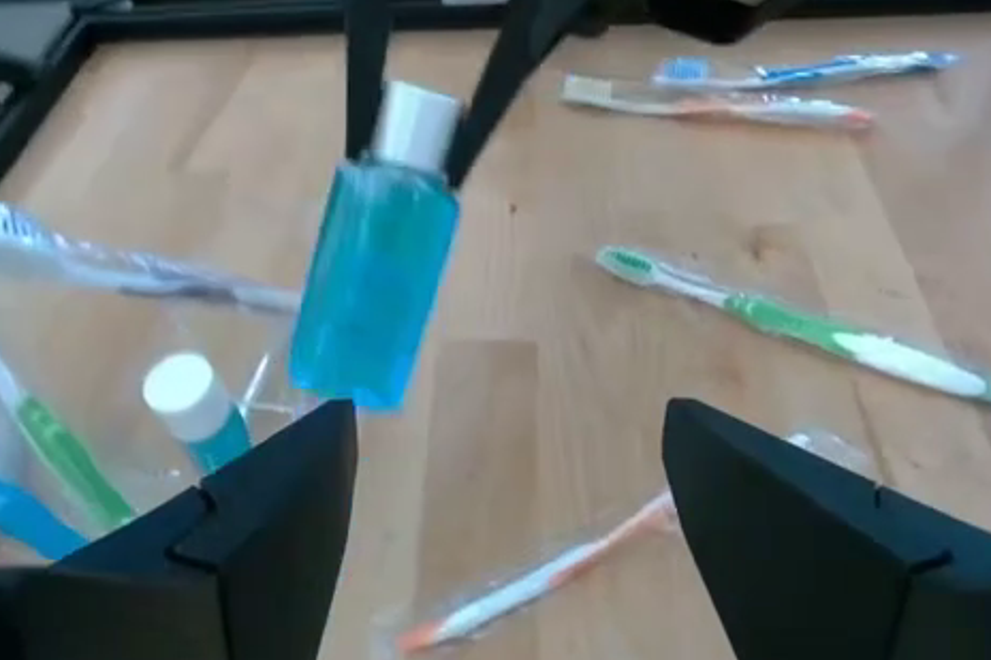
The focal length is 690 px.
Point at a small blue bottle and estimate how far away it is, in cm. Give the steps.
Position in the image: (387, 229)
Opposite edges: (321, 228), (443, 262)
Apparent size = √((443 - 321)² + (262 - 228)²) = 127 px
Physical size ≈ 3.4 cm
Distance = focal length × physical size / apparent size = 690 × 3.4 / 127 = 18.5 cm
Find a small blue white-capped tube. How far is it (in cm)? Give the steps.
Position in the image: (189, 398)
Opposite edges: (169, 429), (226, 391)
Apparent size = √((226 - 169)² + (429 - 391)²) = 69 px
Physical size ≈ 2.1 cm
Distance = focal length × physical size / apparent size = 690 × 2.1 / 69 = 21.0 cm
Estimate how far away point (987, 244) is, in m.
0.349
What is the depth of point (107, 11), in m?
0.540
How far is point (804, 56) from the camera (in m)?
0.461
